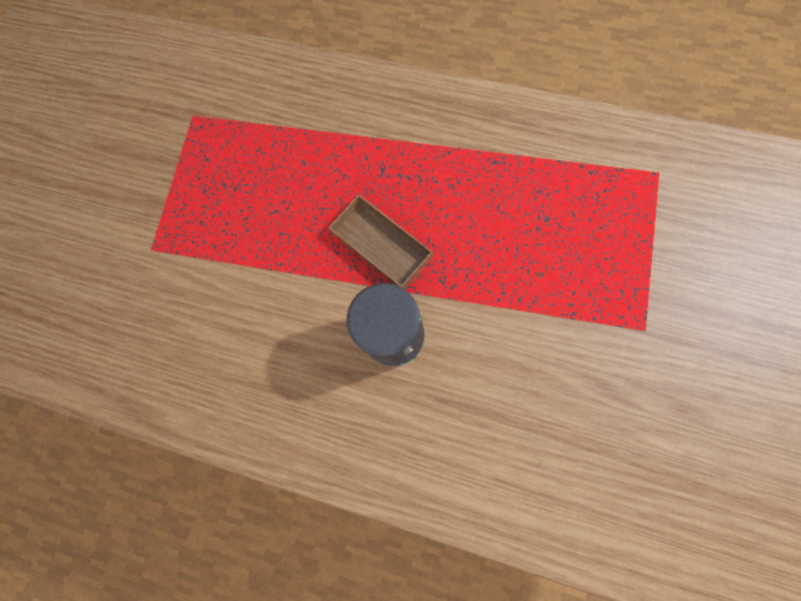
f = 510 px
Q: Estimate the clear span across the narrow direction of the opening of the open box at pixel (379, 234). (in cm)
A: 5.3 centimeters
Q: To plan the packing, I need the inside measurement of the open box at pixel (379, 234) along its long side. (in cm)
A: 11.6 centimeters
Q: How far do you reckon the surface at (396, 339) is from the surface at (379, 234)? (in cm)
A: 18.7 centimeters
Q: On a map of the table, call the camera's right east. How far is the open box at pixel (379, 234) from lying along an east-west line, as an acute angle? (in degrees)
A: 41°
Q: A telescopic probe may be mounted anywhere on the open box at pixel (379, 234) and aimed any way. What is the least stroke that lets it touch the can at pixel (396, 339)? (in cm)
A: 1.8 centimeters
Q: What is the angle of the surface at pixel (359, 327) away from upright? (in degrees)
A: 90°
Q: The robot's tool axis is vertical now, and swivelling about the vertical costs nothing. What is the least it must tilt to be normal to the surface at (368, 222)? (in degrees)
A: 0°
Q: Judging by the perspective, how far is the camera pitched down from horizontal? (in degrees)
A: 76°
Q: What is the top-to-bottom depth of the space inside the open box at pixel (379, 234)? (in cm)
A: 1.9 centimeters
